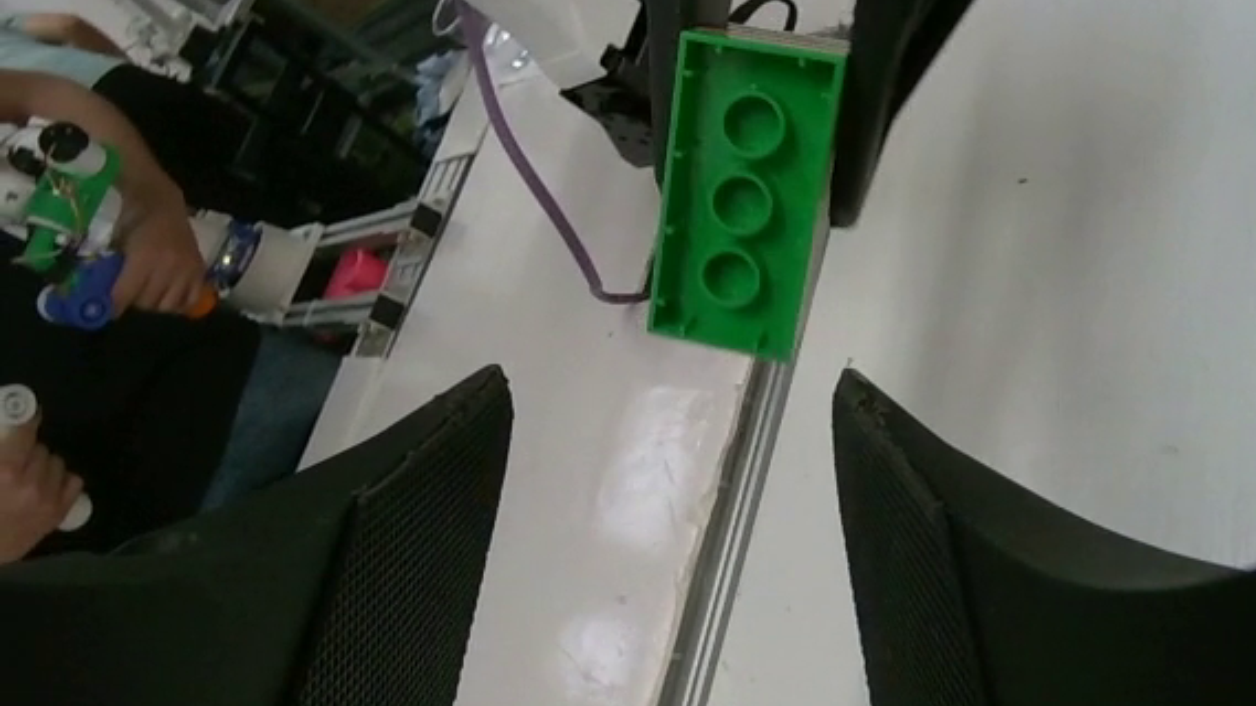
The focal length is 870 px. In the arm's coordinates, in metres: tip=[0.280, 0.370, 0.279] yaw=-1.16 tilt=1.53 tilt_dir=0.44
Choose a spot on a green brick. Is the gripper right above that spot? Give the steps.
Green brick: at (758, 91)
Going straight down, the gripper lands at: (1155, 665)
Gap right in the image ~ 0.024 m (measured in the arm's xy plane; from this camera angle, the point appears left of the landing spot)
Gap up in the image ~ 0.054 m
Image right, in the arm's axes = (cos(yaw), sin(yaw)) = (cos(-1.16), sin(-1.16)) = (0.399, -0.917)
Image up, in the arm's axes = (-sin(yaw), cos(yaw)) = (0.917, 0.399)
Move = gap right * image right + gap up * image up = 0.024 * (0.399, -0.917) + 0.054 * (0.917, 0.399) = (0.059, 0.000) m
Target = tip + move = (0.280, 0.370) + (0.059, 0.000) = (0.339, 0.370) m
Length of the move = sqrt(0.059**2 + 0.000**2) = 0.059 m
Lined up (within 0.02 m)? 0.059 >= 0.02, so no
